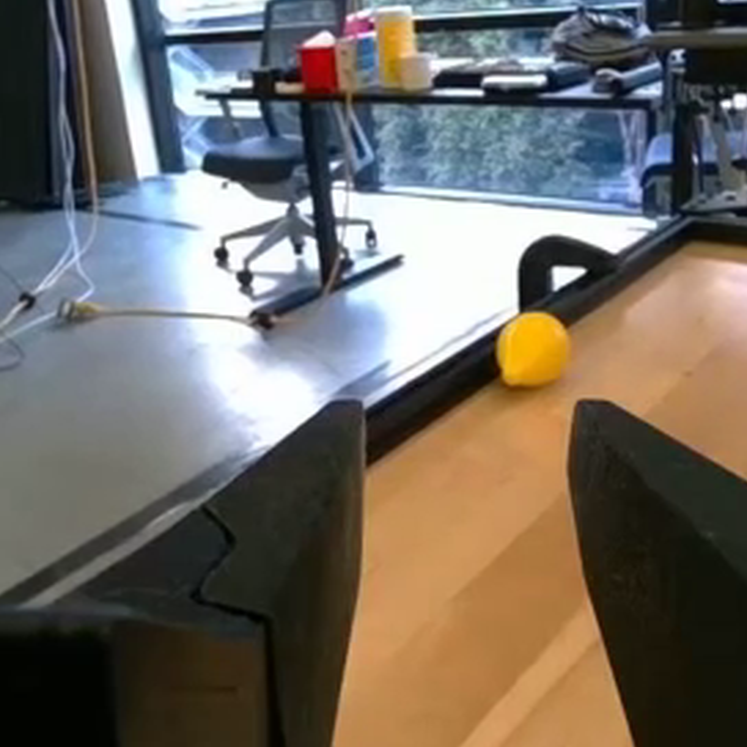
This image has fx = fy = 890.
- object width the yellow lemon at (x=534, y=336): 42 mm
